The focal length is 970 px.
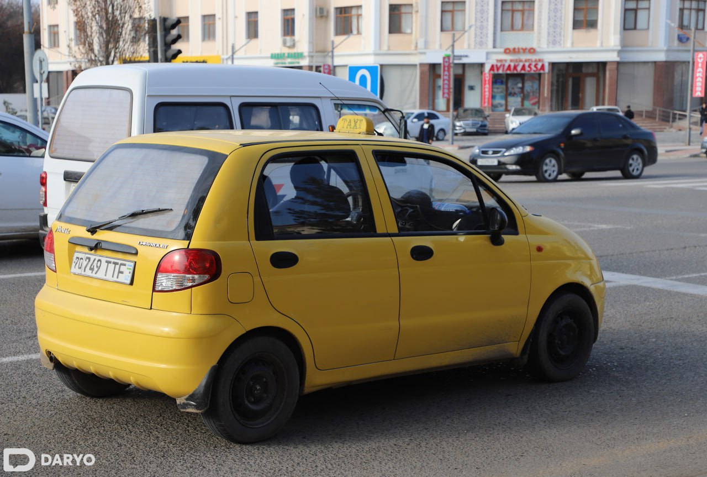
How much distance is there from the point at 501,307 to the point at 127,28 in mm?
34633

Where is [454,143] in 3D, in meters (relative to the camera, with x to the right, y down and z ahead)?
(4.68, -4.39, 44.84)

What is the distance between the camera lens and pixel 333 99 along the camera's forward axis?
10.2 metres

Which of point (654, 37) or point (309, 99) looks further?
point (654, 37)

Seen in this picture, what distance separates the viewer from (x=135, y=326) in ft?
15.1

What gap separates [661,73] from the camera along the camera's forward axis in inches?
2323

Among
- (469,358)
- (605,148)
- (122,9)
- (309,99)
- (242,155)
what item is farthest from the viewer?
(122,9)

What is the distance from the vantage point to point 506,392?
19.2 feet

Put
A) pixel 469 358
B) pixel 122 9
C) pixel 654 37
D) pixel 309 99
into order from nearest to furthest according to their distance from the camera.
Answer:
pixel 469 358, pixel 309 99, pixel 122 9, pixel 654 37

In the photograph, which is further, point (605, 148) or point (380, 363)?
point (605, 148)

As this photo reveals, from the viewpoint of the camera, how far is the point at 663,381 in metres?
6.14

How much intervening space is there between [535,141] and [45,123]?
32.7 m

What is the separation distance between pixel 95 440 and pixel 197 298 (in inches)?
37.6

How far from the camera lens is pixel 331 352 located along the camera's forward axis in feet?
16.3

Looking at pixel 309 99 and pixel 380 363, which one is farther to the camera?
pixel 309 99

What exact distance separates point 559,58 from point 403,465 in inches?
2287

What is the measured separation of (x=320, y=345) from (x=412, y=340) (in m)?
0.62

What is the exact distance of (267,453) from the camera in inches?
183

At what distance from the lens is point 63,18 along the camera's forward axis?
7562 centimetres

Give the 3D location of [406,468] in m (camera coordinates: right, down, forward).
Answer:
(0.24, 1.07, 4.47)

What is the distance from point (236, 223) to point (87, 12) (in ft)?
114

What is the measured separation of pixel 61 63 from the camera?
76.2 m

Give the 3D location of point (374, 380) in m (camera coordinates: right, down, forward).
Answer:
(0.11, 0.77, 5.24)
